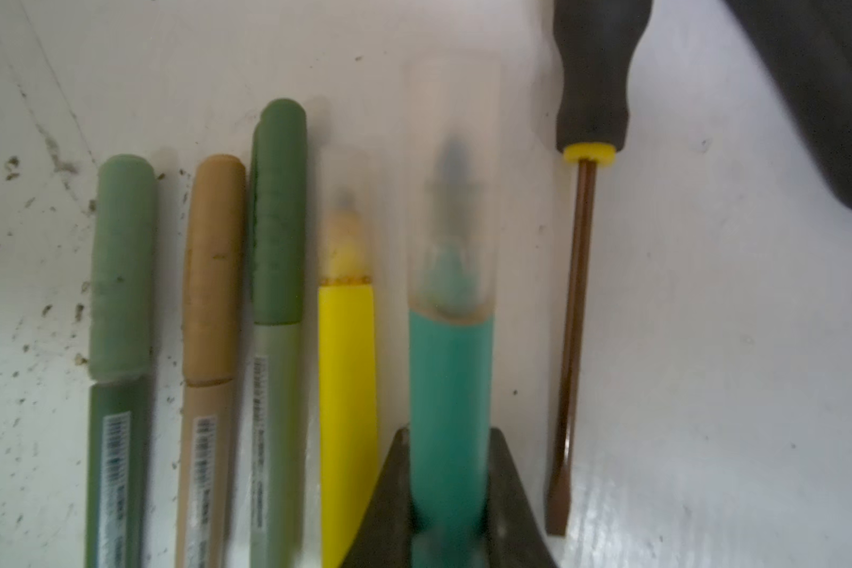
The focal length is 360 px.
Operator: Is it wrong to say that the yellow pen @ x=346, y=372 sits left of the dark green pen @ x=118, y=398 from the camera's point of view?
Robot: Yes
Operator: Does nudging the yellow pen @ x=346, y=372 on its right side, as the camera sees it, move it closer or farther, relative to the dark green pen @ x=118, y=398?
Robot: Closer
